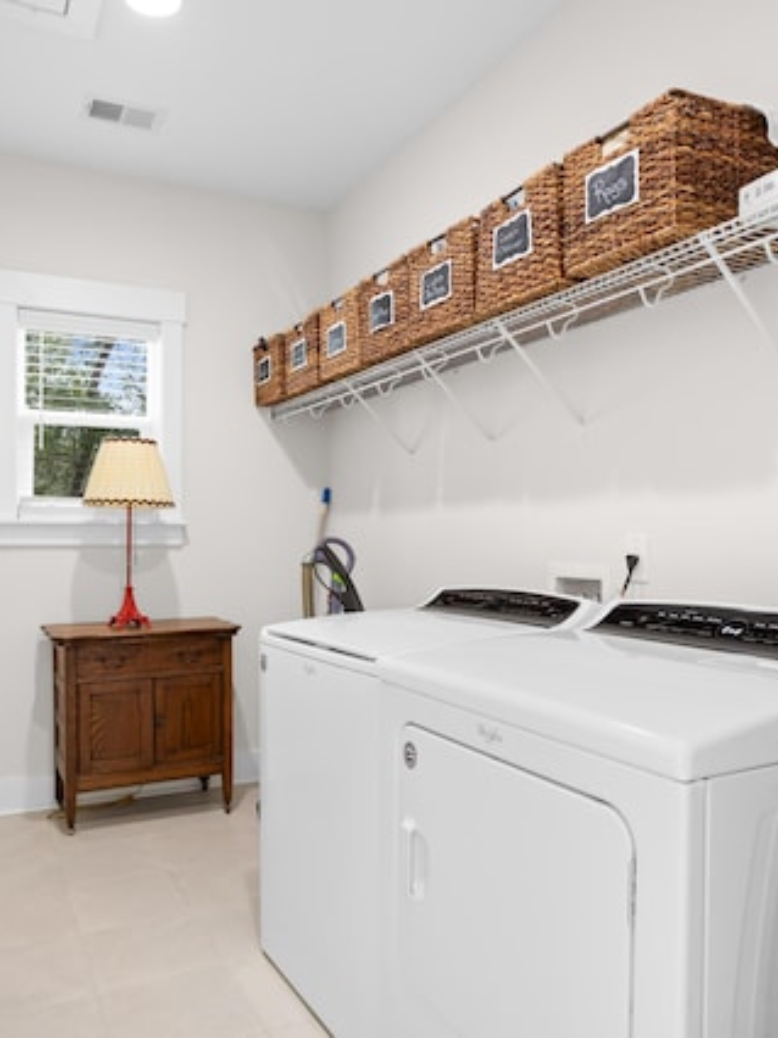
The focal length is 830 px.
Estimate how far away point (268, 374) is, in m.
3.66
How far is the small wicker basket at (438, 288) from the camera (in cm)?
231.8
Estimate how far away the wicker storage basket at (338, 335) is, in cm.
293.0
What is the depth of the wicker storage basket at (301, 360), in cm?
327.0
